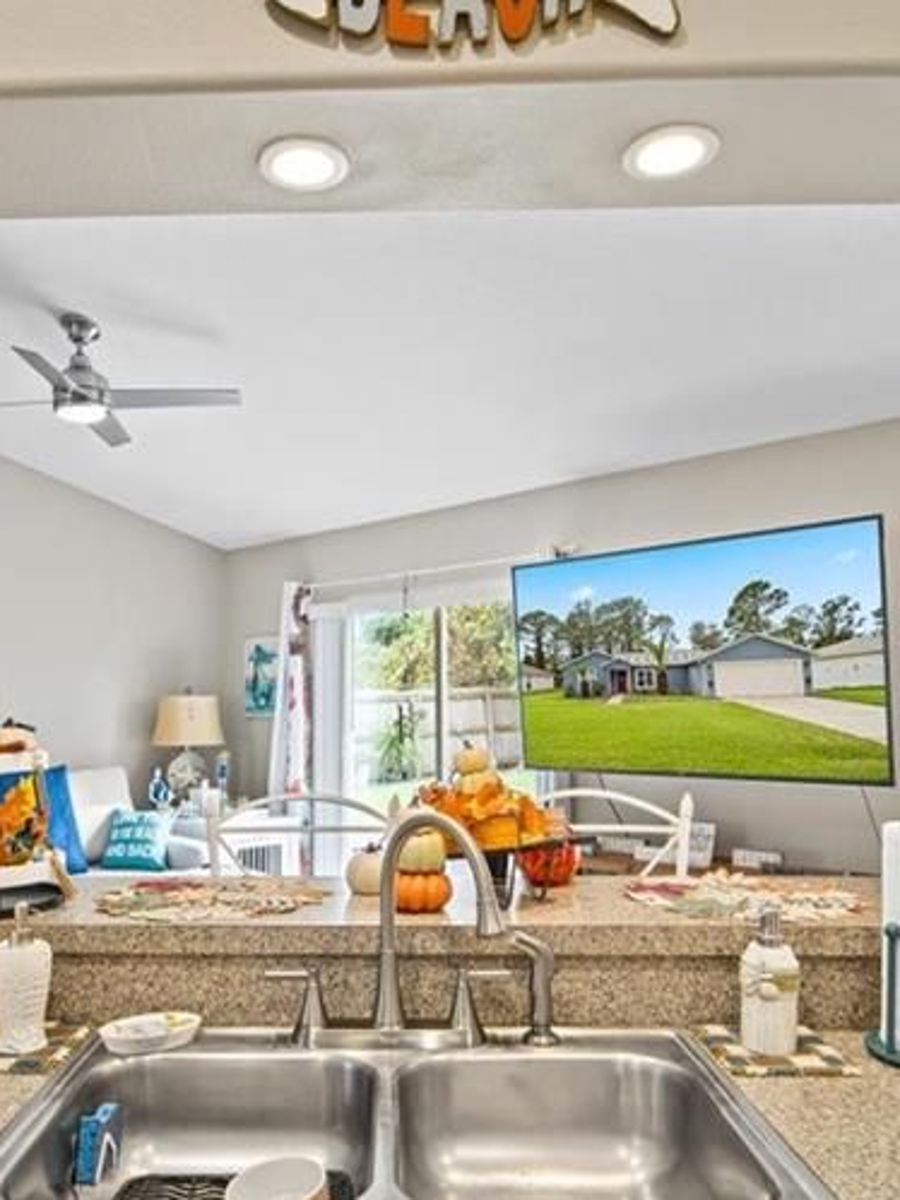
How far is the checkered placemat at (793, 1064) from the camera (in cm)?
131.5
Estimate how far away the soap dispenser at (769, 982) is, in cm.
133.4
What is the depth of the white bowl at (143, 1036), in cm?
136.1
